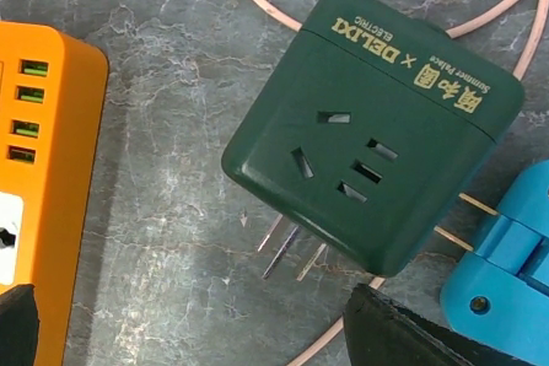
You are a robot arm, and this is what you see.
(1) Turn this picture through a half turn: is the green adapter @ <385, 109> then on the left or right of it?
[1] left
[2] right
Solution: [1]
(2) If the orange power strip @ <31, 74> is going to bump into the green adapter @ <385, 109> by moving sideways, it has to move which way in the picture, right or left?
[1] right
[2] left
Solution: [1]
